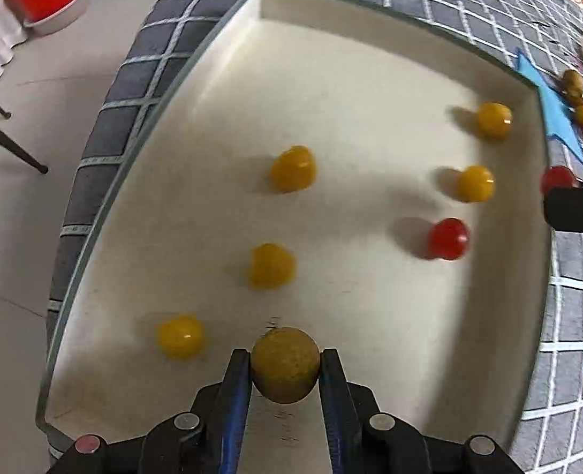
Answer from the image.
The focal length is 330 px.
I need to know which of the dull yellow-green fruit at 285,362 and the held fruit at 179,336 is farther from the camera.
held fruit
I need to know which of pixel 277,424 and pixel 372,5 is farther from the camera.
pixel 372,5
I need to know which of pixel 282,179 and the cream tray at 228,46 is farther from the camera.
cream tray at 228,46
